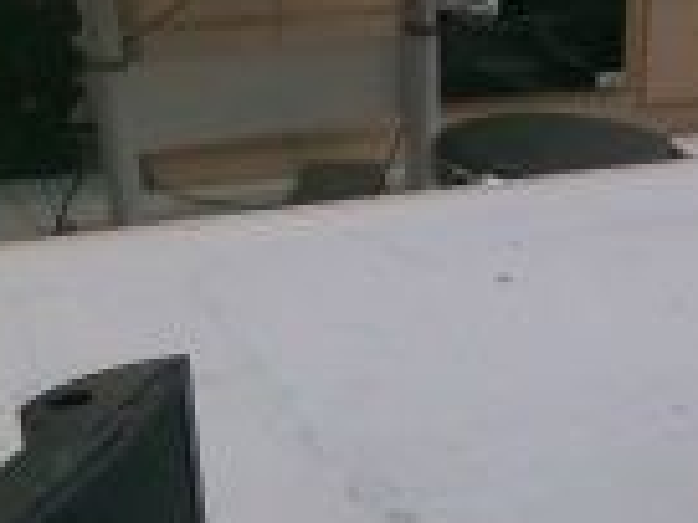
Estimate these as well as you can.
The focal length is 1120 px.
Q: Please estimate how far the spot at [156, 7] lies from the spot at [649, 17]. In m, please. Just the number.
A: 1.26
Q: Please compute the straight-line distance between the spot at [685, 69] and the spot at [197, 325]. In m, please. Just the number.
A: 2.91
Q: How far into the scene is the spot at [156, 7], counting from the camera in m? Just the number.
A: 2.55
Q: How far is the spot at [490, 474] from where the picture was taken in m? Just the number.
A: 0.25
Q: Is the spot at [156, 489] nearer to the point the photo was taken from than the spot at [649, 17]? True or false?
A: True
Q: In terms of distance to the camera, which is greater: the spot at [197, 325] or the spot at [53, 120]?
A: spot at [53, 120]
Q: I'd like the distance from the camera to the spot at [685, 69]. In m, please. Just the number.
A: 3.03
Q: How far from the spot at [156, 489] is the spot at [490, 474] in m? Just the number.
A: 0.17
